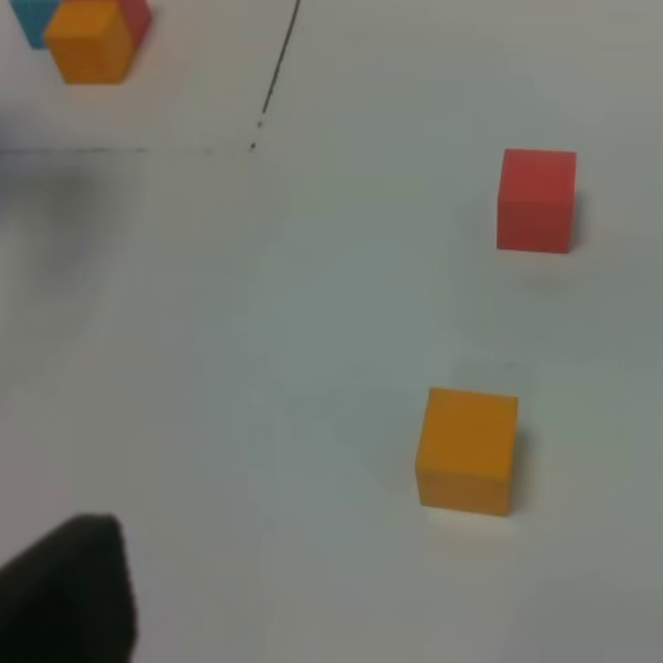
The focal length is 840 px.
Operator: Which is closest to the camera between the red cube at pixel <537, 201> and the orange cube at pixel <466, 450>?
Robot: orange cube
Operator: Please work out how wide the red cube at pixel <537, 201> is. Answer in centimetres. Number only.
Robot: 4.0
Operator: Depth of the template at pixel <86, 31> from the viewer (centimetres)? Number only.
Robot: 54.0
